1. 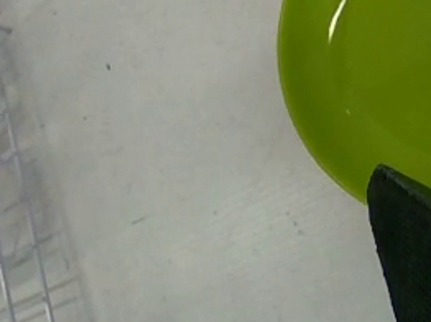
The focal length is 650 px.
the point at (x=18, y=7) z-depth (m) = 0.43
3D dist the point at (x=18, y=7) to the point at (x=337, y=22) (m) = 0.24
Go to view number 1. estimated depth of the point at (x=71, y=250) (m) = 0.39
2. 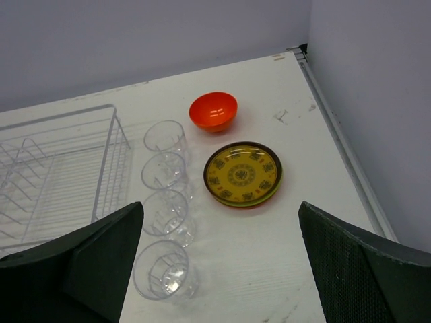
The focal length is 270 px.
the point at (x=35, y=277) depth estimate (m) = 0.06
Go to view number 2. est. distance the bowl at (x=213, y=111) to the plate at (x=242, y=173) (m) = 0.20
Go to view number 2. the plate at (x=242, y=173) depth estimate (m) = 0.52
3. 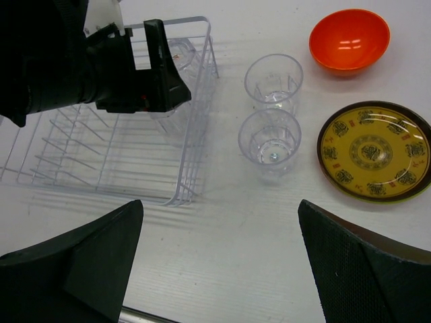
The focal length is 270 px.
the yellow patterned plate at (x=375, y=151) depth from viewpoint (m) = 0.37
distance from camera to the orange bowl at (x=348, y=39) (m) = 0.43
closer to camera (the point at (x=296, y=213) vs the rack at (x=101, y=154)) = point at (x=296, y=213)
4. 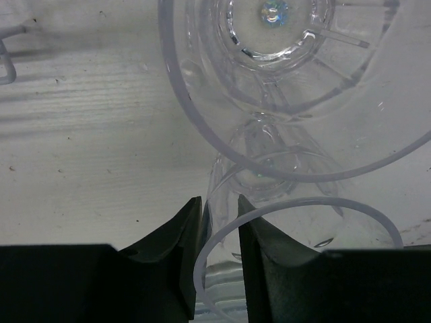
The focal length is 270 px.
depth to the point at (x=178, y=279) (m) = 0.07
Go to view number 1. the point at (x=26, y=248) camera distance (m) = 0.41
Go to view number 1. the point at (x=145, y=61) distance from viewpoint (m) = 0.36
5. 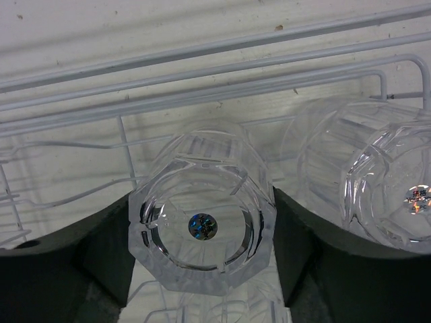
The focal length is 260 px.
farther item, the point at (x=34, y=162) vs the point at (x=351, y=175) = point at (x=34, y=162)
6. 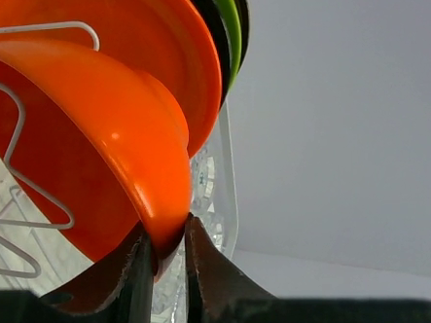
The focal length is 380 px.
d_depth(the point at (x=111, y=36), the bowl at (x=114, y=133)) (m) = 0.09
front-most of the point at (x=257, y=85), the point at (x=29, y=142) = point at (x=29, y=142)
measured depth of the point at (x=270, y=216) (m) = 0.79
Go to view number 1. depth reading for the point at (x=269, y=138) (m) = 0.31
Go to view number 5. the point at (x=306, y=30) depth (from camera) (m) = 0.19
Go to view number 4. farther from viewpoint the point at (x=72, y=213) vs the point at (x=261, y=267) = point at (x=72, y=213)
